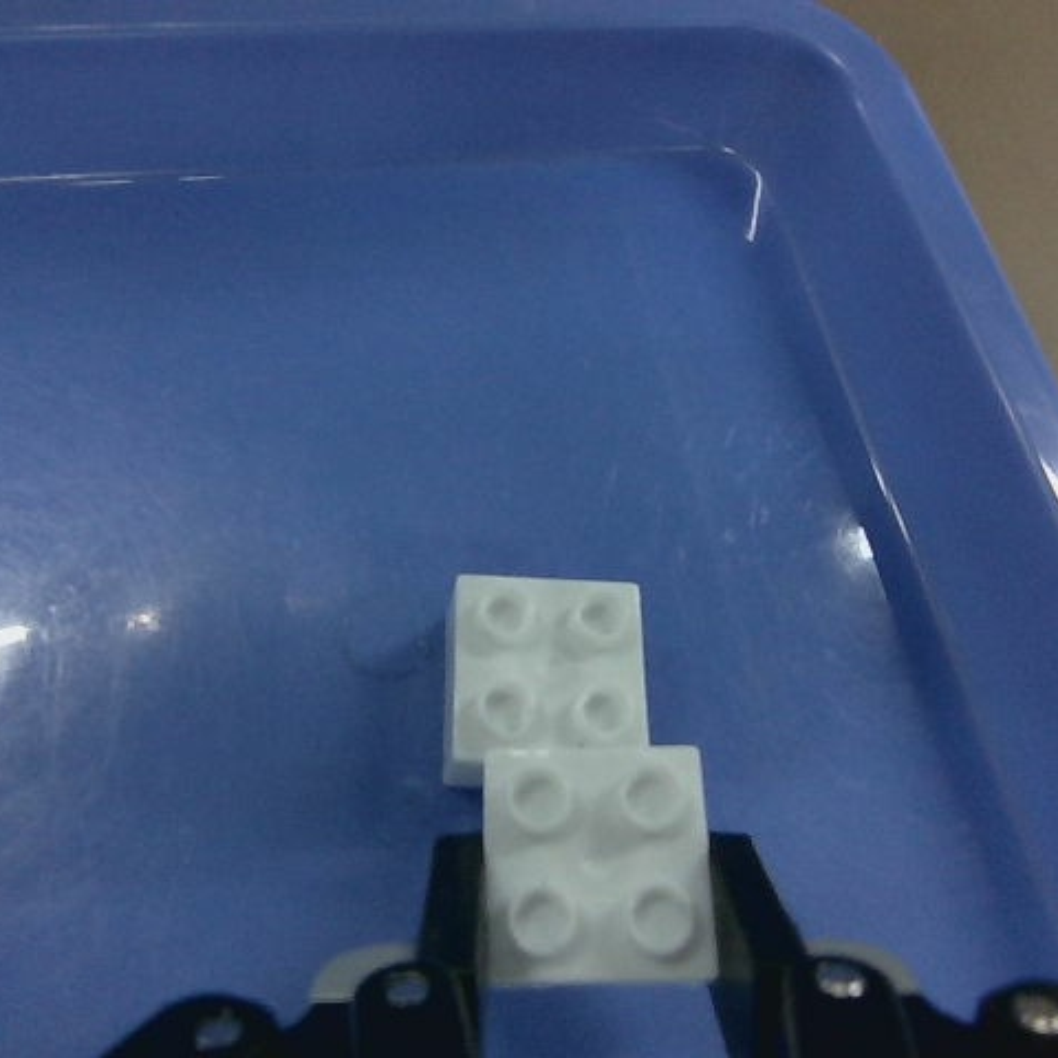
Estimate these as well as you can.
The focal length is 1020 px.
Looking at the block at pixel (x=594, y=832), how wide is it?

~0.031 metres

